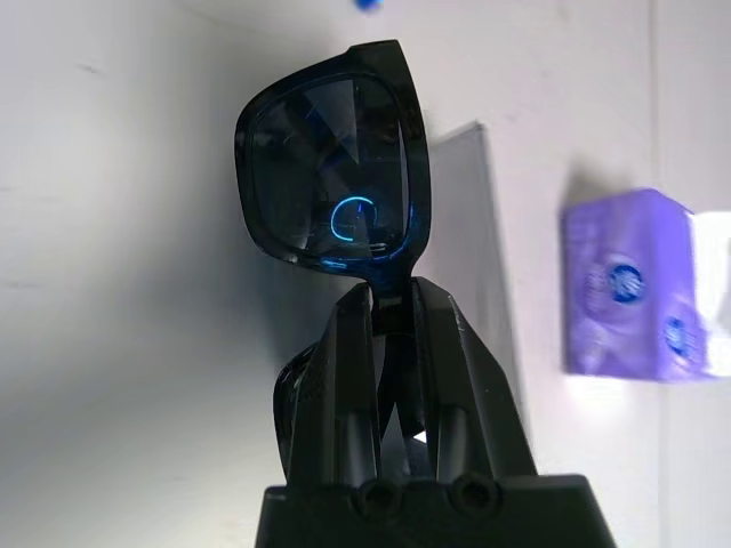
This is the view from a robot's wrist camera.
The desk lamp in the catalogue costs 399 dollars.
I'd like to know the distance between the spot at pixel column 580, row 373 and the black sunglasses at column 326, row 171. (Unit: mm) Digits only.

251

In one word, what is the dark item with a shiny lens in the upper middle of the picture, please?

Sunglasses

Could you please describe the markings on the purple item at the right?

It has round blue markings with paler details on its purple surface.

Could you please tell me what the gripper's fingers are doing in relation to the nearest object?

The gripper's fingers are holding a pair of black sunglasses between them.

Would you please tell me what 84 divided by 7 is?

84 divided by 7 is 12.

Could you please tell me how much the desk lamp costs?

399 dollars

